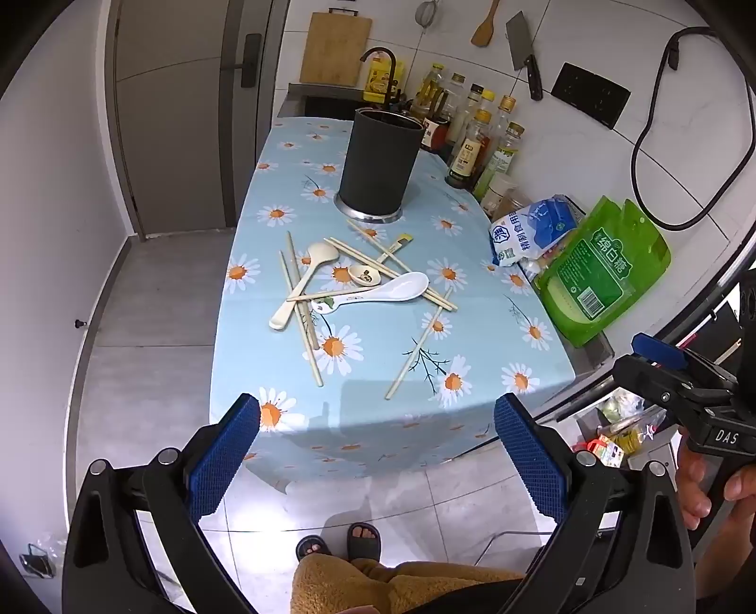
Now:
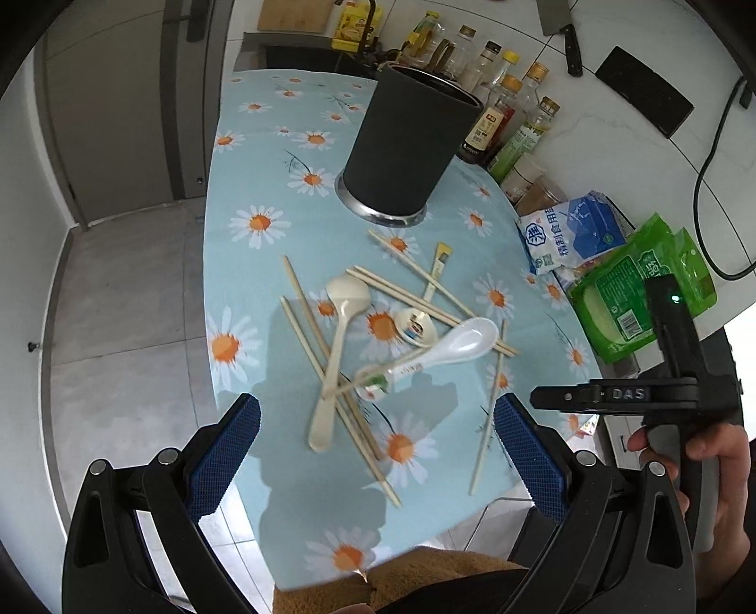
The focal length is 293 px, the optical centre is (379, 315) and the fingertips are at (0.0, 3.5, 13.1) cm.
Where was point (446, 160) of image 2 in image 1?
[408, 175]
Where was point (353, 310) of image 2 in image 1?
[321, 259]
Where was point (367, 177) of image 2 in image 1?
[353, 189]
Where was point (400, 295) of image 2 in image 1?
[360, 257]
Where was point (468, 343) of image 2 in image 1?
[402, 288]
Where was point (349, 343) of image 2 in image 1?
[315, 279]
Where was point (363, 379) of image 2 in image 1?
[317, 298]
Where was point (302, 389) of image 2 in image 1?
[278, 298]
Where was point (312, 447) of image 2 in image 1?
[271, 326]
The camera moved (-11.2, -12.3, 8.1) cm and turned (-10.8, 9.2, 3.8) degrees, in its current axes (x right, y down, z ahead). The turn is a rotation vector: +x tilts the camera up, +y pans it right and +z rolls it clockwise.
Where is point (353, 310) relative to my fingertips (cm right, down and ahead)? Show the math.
Match in image 1: (321, 259)
Lens distortion: small
Without the rotation = (321, 259) rotated by (10.8, -9.2, -3.8) degrees = (259, 201)
Shift in y = 201 − 310 = -109 px
Pixels from centre = 201 − 315 = -114 px
Depth = (focal length × move down − pixels from centre × move ahead) ÷ shift = (293 × (-12.3) − (-114) × 8.1) ÷ (-109) = (-3603.9 − (-923.4)) ÷ (-109) = -2680.5 ÷ (-109) = 24.6 cm
Right of the camera = (x − centre x) × depth ÷ focal length = (353 − 379) × 24.6 ÷ 293 = -2.2 cm
Down from the camera = (y − centre y) × depth ÷ focal length = (310 − 315) × 24.6 ÷ 293 = -0.4 cm
Offset = (right, down, depth) − fingertips = (-2.2, -0.4, 24.6) − (0.0, 3.5, 13.1) = (-2.2, -3.9, 11.5) cm
Is that point where the fingertips would close? no
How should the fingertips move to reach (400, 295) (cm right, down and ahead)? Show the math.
Match in image 1: (360, 257)
Lens distortion: small
Without the rotation = (360, 257) rotated by (10.8, -9.2, -3.8) degrees = (303, 197)
Shift in y = 197 − 295 = -98 px
Pixels from centre = 197 − 315 = -118 px
Depth = (focal length × move down − pixels from centre × move ahead) ÷ shift = (293 × (-12.3) − (-118) × 8.1) ÷ (-98) = (-3603.9 − (-955.8)) ÷ (-98) = -2648.1 ÷ (-98) = 27.0 cm
Right of the camera = (x − centre x) × depth ÷ focal length = (400 − 379) × 27.0 ÷ 293 = 1.9 cm
Down from the camera = (y − centre y) × depth ÷ focal length = (295 − 315) × 27.0 ÷ 293 = -1.8 cm
Offset = (right, down, depth) − fingertips = (1.9, -1.8, 27.0) − (0.0, 3.5, 13.1) = (1.9, -5.3, 13.9) cm
Is that point where the fingertips would close? no
